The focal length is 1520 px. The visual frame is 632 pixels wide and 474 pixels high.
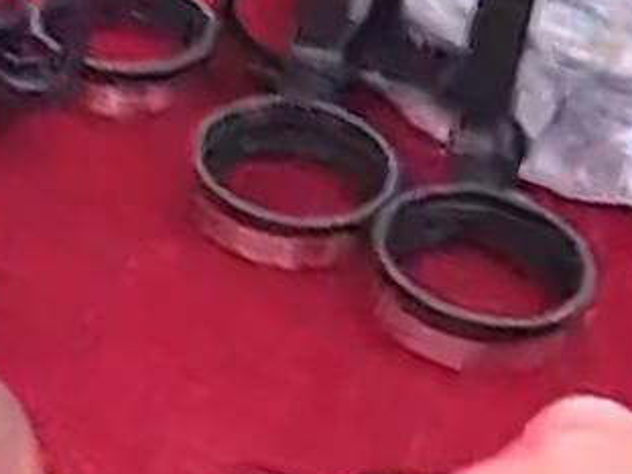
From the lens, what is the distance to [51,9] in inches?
22.82

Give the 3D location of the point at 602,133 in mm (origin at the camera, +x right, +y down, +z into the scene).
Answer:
(108, -39, 572)

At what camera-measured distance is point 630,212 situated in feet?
1.86

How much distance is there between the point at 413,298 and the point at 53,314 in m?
0.13

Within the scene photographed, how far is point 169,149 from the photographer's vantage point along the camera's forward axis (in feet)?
1.91

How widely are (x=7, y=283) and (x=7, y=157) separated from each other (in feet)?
0.15

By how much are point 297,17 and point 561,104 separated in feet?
0.37

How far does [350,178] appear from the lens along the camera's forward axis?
583 millimetres

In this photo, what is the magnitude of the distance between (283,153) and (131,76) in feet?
0.22

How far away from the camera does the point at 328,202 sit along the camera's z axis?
583mm

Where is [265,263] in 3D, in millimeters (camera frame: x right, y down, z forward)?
(-18, 9, 527)

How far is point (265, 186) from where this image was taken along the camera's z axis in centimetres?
58.5

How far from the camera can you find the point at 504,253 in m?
0.54

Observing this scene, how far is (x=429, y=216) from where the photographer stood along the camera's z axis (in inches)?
20.98

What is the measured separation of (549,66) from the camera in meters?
0.59

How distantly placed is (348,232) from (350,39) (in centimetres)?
12.3

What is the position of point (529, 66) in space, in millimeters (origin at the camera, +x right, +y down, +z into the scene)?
(84, -67, 596)

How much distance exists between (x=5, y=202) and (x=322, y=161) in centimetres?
12.3
